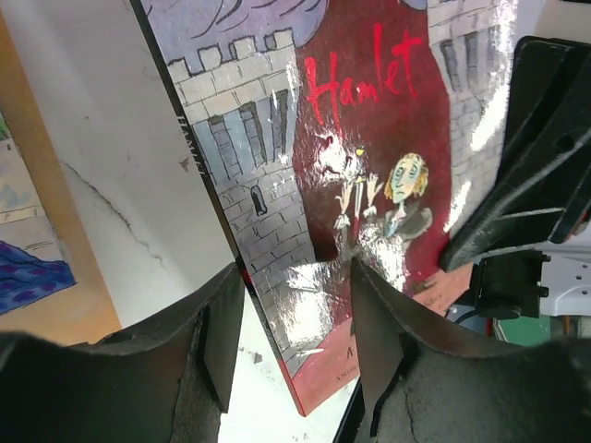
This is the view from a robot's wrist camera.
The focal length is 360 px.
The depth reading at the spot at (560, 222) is 0.198 metres.
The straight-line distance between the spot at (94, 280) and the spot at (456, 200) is 0.177 metres.
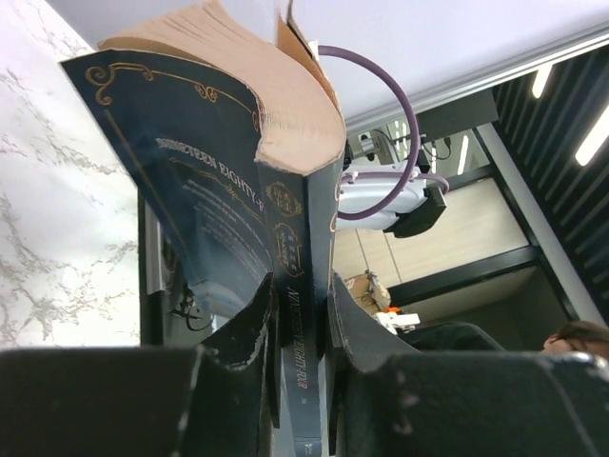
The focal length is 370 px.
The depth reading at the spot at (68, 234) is 0.349 metres.
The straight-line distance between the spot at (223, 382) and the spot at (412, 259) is 4.204 metres.
